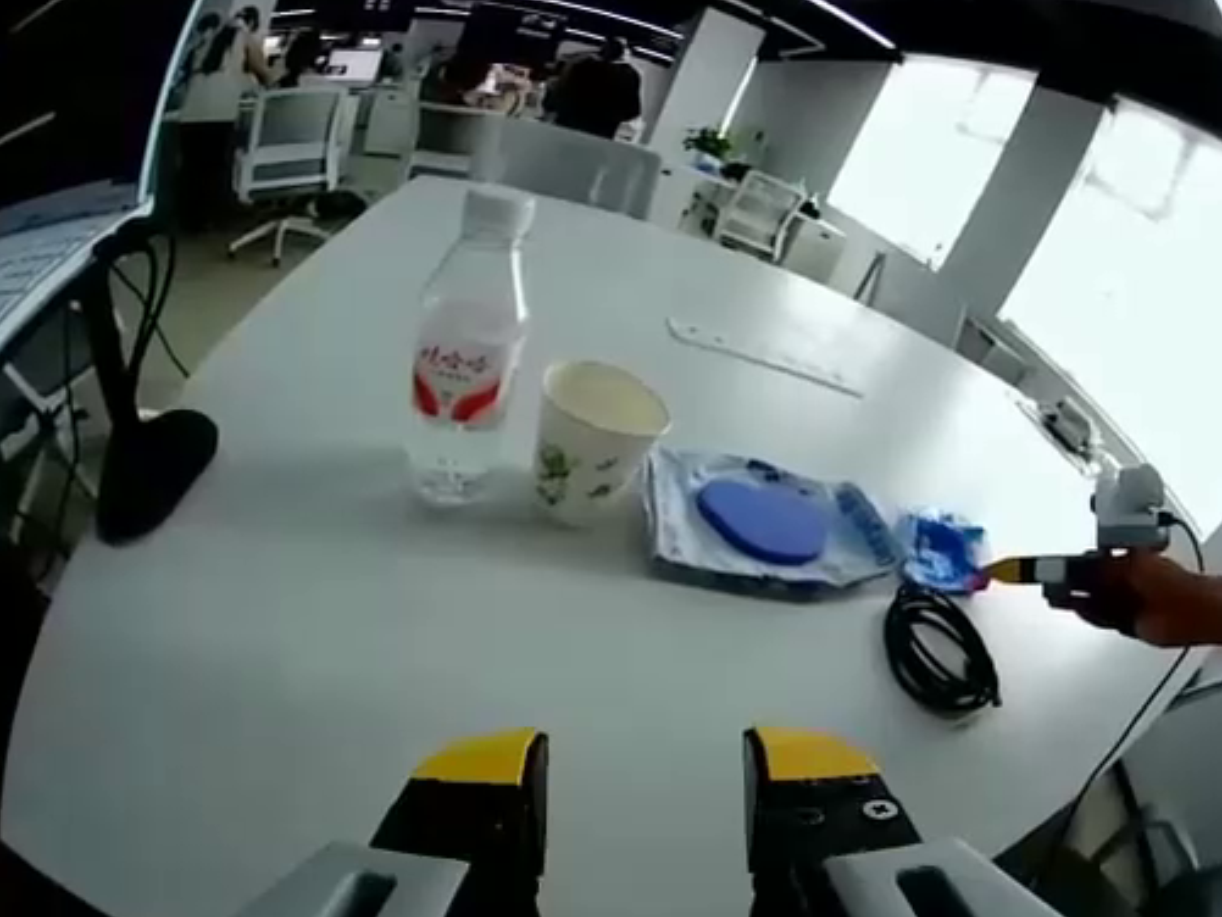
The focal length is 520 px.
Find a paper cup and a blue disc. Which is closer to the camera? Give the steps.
Paper cup: at (593, 440), depth: about 25.6 cm
Blue disc: at (759, 520), depth: about 35.3 cm
Compare the depths: 25.6 < 35.3
Answer: paper cup
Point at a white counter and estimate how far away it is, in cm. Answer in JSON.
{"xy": [340, 635], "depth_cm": 20.4}
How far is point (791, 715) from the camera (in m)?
0.260
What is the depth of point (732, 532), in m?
0.335
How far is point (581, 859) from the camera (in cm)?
17.4
